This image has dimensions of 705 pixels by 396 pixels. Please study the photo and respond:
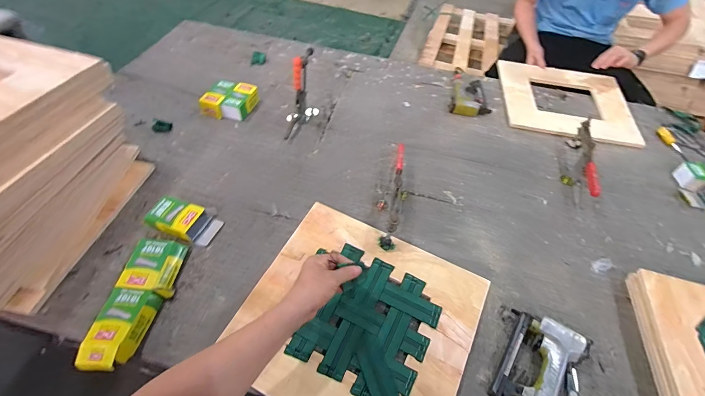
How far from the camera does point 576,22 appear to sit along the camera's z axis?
1396mm

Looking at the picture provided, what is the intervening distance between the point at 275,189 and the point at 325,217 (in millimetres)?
165

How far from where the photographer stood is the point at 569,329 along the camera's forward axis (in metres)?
0.65

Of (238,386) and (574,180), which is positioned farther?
(574,180)

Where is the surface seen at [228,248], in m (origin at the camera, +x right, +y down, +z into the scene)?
(-0.281, 0.115, 0.761)

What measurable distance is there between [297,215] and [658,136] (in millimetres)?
1192

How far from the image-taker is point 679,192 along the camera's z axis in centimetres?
94.7

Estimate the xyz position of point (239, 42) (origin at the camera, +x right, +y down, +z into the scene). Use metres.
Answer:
(-0.456, -0.630, 1.359)

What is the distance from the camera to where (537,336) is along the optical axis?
2.137 ft

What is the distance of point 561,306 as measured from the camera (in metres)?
0.72

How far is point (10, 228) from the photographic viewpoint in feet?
1.92

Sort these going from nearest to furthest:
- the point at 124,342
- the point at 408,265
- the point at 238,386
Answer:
1. the point at 238,386
2. the point at 124,342
3. the point at 408,265

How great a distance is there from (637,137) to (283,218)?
1.13 meters

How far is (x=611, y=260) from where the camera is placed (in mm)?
790

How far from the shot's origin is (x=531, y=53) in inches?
53.56

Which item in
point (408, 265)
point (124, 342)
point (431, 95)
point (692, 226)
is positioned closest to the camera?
point (124, 342)

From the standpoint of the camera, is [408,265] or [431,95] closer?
[408,265]

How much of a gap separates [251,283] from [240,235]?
0.13 metres

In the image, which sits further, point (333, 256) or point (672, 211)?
point (672, 211)

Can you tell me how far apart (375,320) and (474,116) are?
77.4 centimetres

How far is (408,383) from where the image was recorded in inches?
23.30

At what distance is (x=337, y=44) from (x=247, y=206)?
6.632ft

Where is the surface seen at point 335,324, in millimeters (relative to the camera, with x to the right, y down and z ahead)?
(-33, 246, 652)
